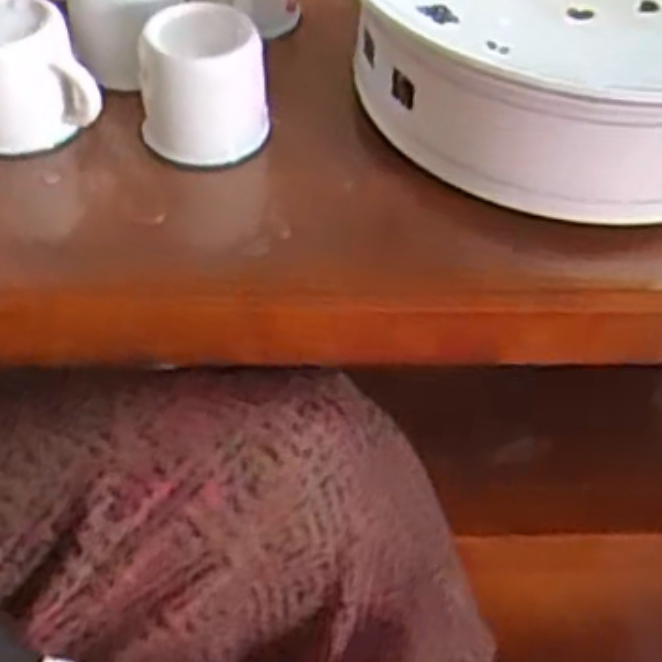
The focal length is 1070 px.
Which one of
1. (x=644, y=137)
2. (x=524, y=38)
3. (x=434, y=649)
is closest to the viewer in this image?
(x=644, y=137)

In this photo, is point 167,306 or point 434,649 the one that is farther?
point 434,649

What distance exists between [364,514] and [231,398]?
0.073m

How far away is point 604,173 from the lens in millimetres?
404

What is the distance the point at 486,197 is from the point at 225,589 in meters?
0.188

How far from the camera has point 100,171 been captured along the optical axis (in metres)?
0.470

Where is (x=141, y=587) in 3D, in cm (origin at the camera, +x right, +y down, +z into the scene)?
(-7.0, 9.4, 40.5)

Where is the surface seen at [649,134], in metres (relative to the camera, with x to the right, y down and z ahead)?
(0.118, -0.073, 0.387)

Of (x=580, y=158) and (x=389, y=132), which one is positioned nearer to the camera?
(x=580, y=158)

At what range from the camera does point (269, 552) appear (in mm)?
415

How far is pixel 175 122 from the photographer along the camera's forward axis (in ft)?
1.476

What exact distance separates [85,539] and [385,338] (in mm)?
135

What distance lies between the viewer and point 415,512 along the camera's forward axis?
49.1cm

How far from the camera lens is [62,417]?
0.415 meters

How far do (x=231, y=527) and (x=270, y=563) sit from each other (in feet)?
0.078

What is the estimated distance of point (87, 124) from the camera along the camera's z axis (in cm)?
46.6

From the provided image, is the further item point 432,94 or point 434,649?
point 434,649

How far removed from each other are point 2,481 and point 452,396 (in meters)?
0.315

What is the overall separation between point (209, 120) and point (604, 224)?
16.8 cm

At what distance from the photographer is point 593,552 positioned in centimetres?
58.8

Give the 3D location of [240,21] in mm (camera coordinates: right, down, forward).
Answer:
(-38, -130, 448)

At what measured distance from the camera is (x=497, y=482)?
0.600 m

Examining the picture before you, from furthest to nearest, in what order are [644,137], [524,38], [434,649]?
[434,649] > [524,38] > [644,137]
